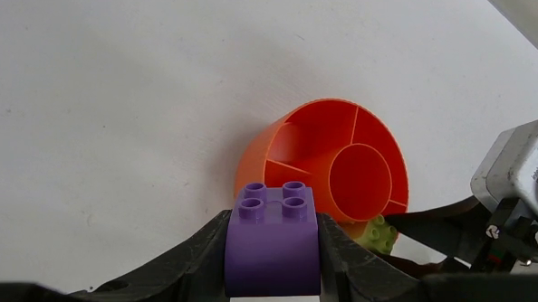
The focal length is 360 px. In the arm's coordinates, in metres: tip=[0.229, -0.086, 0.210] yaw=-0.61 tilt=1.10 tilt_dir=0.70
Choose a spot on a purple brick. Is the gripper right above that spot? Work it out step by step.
Purple brick: at (272, 250)
Where the gripper would land: (273, 219)
Gap right in the picture ≈ -0.013 m
Gap up in the picture ≈ -0.011 m
Picture right, in the arm's axes = (cos(yaw), sin(yaw)) = (cos(-0.61), sin(-0.61)) = (0.820, -0.573)
Picture up, in the arm's axes = (-sin(yaw), cos(yaw)) = (0.573, 0.820)
Move = gap right × picture right + gap up × picture up = -0.013 × (0.820, -0.573) + (-0.011) × (0.573, 0.820) = (-0.017, -0.002) m
Goal = tip + move = (0.229, -0.086) + (-0.017, -0.002) = (0.212, -0.088) m
Distance to move = √((-0.017)² + (-0.002)²) = 0.017 m
Lined up (within 0.02 m)? 0.017 < 0.02, so yes
